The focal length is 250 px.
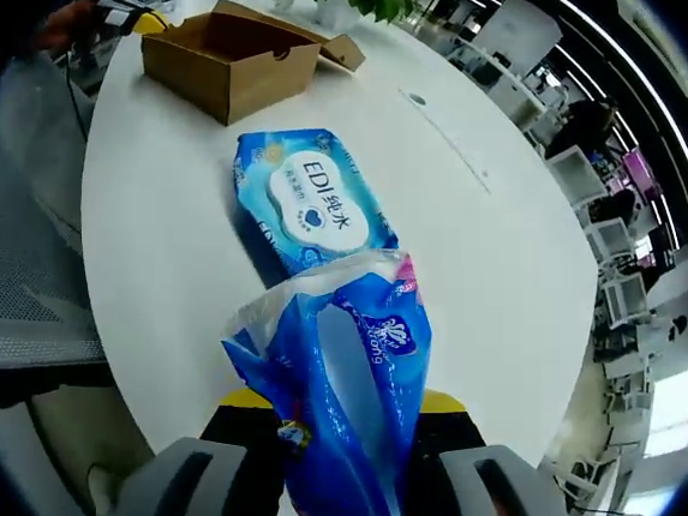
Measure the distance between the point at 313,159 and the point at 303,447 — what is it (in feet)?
0.747

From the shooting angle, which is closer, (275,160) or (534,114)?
(275,160)

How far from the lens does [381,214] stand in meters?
0.229

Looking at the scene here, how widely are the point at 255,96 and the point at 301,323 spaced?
0.300 meters

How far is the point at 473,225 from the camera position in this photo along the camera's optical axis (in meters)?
0.334

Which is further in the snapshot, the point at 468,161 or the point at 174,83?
the point at 468,161

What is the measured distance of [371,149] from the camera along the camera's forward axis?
32.0 cm

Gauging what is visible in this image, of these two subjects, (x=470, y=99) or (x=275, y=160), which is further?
(x=470, y=99)

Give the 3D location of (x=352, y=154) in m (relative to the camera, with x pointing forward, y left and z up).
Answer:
(0.304, -0.011, 0.132)

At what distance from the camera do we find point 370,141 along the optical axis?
32.7 cm

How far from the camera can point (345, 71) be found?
40.8 centimetres

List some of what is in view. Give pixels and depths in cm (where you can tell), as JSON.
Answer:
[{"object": "box", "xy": [228, 57]}, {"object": "pack", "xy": [304, 202], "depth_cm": 20.7}]

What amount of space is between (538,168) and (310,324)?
90.1cm

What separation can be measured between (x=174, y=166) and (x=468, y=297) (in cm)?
36.7

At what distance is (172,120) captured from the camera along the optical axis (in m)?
0.237

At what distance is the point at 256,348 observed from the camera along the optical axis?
92 millimetres

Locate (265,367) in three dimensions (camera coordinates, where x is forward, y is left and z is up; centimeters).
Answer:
(8.5, 2.9, -4.1)

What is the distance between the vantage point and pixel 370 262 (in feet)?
0.325
